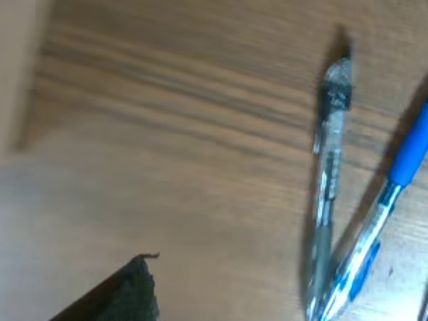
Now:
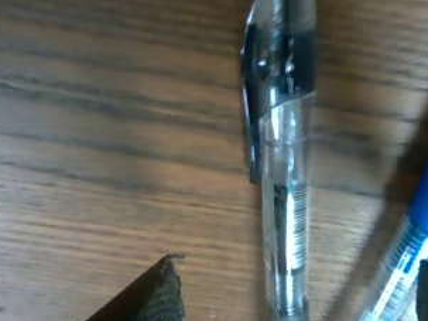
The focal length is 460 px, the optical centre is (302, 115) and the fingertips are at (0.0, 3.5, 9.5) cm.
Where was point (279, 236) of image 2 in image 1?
[325, 178]
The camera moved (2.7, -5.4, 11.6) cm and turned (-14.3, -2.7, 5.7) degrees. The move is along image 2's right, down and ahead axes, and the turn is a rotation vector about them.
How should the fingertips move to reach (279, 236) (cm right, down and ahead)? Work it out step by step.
Same point in image 1: (325, 178)
Lens distortion: small
Without the rotation = (325, 178) rotated by (14.3, 2.7, -5.7) degrees = (347, 59)
Parallax in y = 59 - 236 = -177 px
Pixels from centre = 59 - 115 = -56 px
Depth = (focal length * move down - pixels from centre * move ahead) / parallax = (460 * (-5.4) - (-56) * 11.6) / (-177) = (-2484 - (-649.6)) / (-177) = -1834.4 / (-177) = 10.4 cm
Right of the camera = (x - centre x) * depth / focal length = (279 - 302) * 10.4 / 460 = -0.5 cm
Down from the camera = (y - centre y) * depth / focal length = (236 - 115) * 10.4 / 460 = 2.7 cm
From the fingertips = (right, down, depth) - fingertips = (-0.5, 2.7, 10.4) - (0.0, 3.5, 9.5) = (-0.5, -0.8, 0.9) cm
Would the fingertips close on that exact spot? maybe
